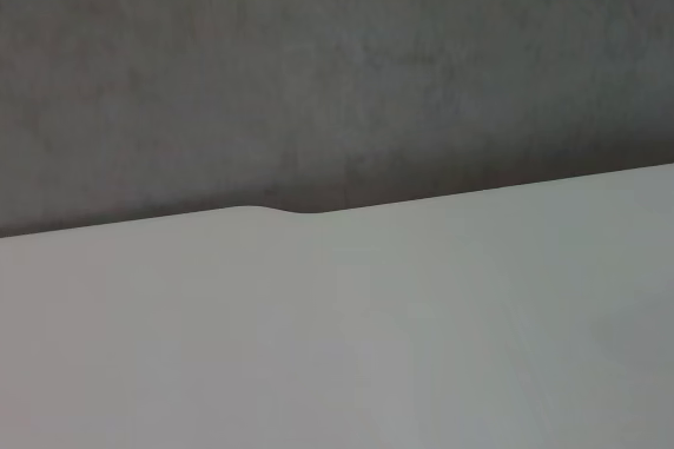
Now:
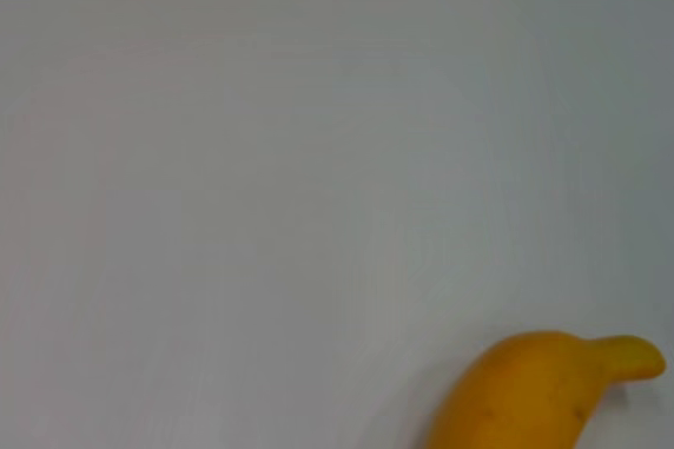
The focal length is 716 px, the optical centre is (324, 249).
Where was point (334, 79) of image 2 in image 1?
[318, 397]
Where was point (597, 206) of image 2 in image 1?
[558, 430]
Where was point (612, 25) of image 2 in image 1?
[523, 256]
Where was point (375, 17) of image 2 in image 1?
[336, 327]
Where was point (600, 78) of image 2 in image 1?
[527, 309]
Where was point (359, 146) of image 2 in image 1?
out of view
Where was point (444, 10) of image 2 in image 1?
[387, 298]
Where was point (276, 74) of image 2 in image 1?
[274, 411]
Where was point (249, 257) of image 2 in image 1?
out of view
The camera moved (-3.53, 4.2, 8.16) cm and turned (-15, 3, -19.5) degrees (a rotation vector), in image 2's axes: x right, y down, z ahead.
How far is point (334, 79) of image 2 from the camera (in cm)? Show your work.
Match in image 1: (318, 397)
Lens distortion: small
Corrected for the turn = (318, 397) rotated by (15, -3, 19.5) degrees = (264, 194)
Disparity in y = 194 - 79 = 115 px
Pixels from centre = 194 - 249 = -55 px
Depth = (focal length * move down - pixels from centre * move ahead) / disparity = (716 * 4.2 - (-55) * 8.16) / 115 = (3007.2 - (-448.8)) / 115 = 3456 / 115 = 30.1 cm
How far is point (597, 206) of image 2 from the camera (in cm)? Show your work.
Match in image 1: (558, 430)
Lens distortion: small
Corrected for the turn = (558, 430) rotated by (15, -3, 19.5) degrees = (470, 298)
Disparity in x = 470 - 597 = -127 px
Pixels from centre = 470 - 324 = 146 px
Depth = (focal length * move right - pixels from centre * move ahead) / disparity = (716 * (-3.53) - 146 * 8.16) / (-127) = (-2527.48 - 1191.36) / (-127) = -3718.84 / (-127) = 29.3 cm
